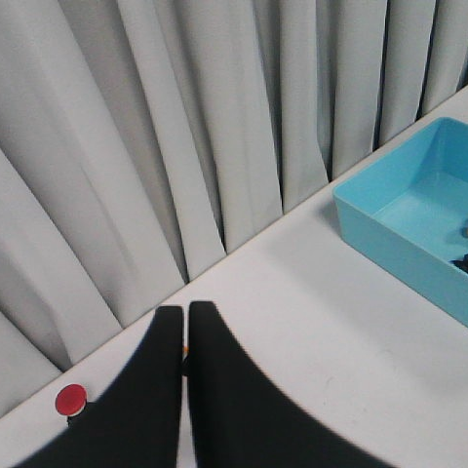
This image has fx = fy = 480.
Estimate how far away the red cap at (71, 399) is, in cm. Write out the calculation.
Real span ≈ 3.5 cm
Opposite edges: (71, 384), (71, 415)
Span in the image = 415 − 384 = 31 px
Depth = focal length × real span / span in the image = 480 × 3.5 / 31 = 54.2 cm
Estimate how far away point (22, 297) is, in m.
0.589
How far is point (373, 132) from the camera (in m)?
0.854
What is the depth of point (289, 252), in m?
0.754
